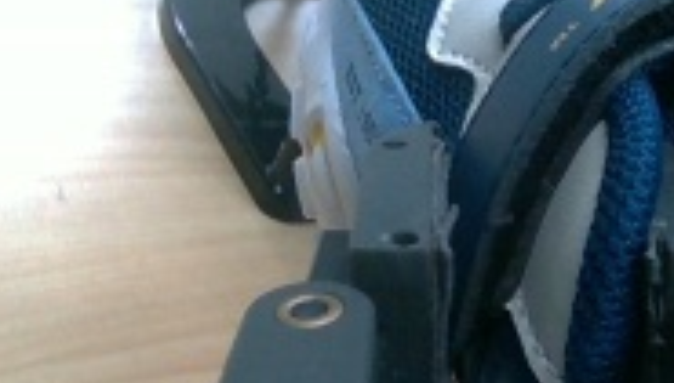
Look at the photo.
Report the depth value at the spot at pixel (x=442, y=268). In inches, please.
3.3
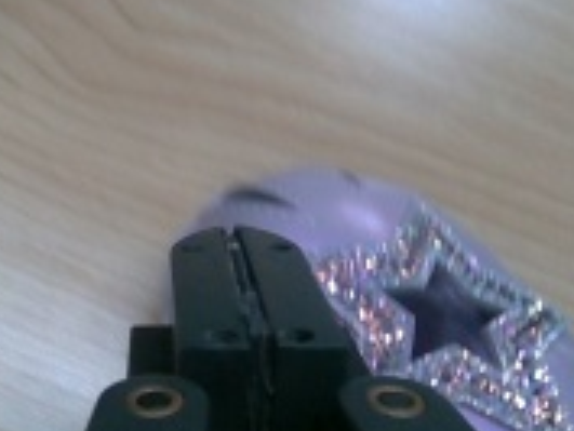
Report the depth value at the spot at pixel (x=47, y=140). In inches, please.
6.5
